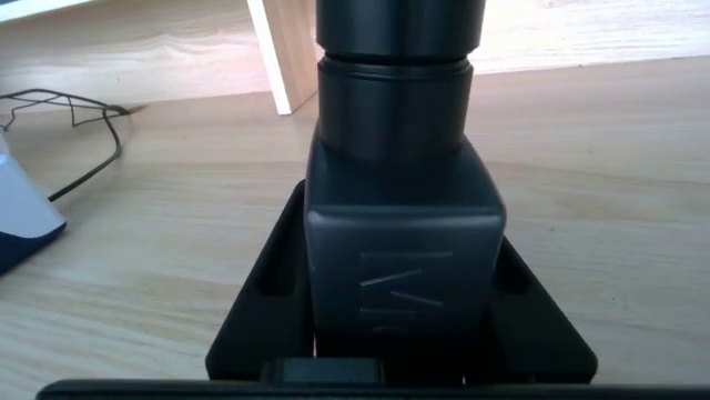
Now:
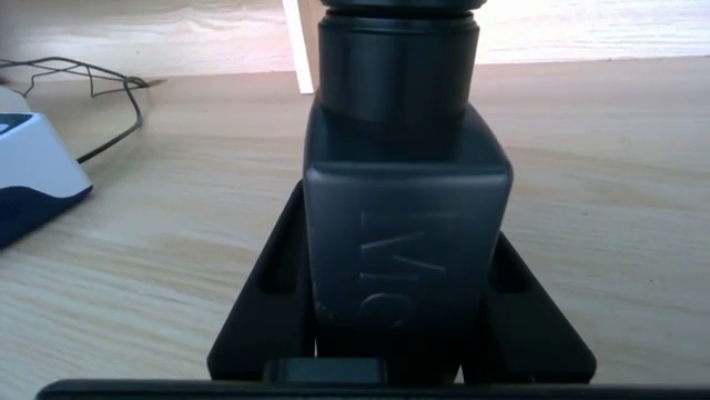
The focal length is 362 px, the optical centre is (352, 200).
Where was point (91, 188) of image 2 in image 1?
[65, 225]
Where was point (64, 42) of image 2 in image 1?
[45, 73]
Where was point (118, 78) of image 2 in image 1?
[98, 106]
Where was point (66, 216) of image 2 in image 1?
[37, 256]
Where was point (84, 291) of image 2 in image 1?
[51, 337]
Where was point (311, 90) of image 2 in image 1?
[288, 112]
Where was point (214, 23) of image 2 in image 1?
[192, 48]
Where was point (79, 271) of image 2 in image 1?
[47, 316]
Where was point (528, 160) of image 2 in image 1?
[498, 175]
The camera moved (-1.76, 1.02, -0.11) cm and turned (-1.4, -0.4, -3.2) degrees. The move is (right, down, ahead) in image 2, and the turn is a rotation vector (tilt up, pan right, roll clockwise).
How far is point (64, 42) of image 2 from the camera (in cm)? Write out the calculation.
Same point in image 1: (45, 73)
Lens distortion: small
With the camera's turn undone = (45, 73) rotated by (1.4, 0.4, 3.2) degrees = (54, 47)
Shift in x = 54 − 64 = -10 px
Pixels from centre = 54 − 352 = -298 px
Depth = (focal length × move right − pixels from centre × move ahead) ÷ shift = (362 × (-1.76) − (-298) × (-0.11)) ÷ (-10) = (-637.12 − 32.78) ÷ (-10) = -669.9 ÷ (-10) = 67.0 cm
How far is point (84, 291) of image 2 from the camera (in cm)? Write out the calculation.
Same point in image 1: (51, 337)
Lens distortion: small
With the camera's turn undone = (51, 337) rotated by (1.4, 0.4, 3.2) degrees = (51, 310)
Shift in x = 51 − 84 = -33 px
Pixels from centre = 51 − 352 = -301 px
Depth = (focal length × move right − pixels from centre × move ahead) ÷ shift = (362 × (-1.76) − (-301) × (-0.11)) ÷ (-33) = (-637.12 − 33.11) ÷ (-33) = -670.23 ÷ (-33) = 20.3 cm
